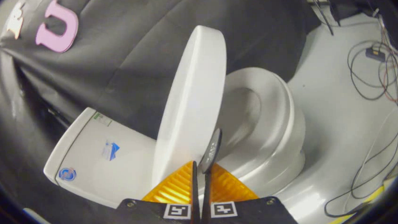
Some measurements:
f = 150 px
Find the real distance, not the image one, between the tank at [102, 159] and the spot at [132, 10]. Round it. 65 centimetres
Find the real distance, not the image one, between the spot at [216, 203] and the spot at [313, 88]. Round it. 74 centimetres
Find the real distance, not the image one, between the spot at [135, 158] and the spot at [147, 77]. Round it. 42 centimetres
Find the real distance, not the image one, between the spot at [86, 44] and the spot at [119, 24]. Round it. 22 centimetres
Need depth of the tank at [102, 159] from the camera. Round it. 37 centimetres
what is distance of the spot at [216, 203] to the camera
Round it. 8 centimetres
